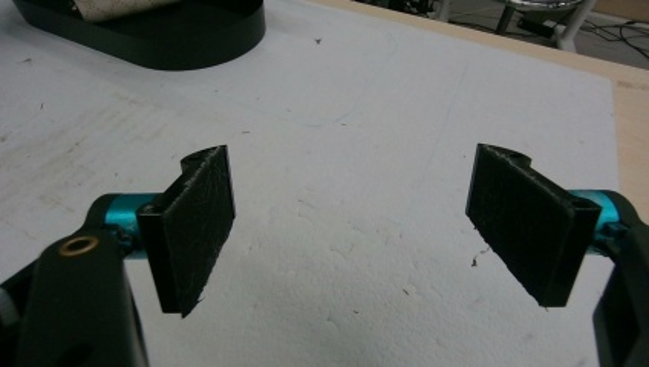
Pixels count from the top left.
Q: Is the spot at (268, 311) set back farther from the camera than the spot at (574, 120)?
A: No.
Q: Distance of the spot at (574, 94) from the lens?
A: 28.7 centimeters.
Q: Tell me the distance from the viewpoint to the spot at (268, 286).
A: 17.2 centimeters.
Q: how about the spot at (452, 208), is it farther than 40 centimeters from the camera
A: No.
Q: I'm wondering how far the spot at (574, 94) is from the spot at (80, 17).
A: 49.7 centimeters.
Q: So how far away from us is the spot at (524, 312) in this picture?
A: 16.6 centimeters.
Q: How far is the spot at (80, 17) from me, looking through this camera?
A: 35.7 centimeters.
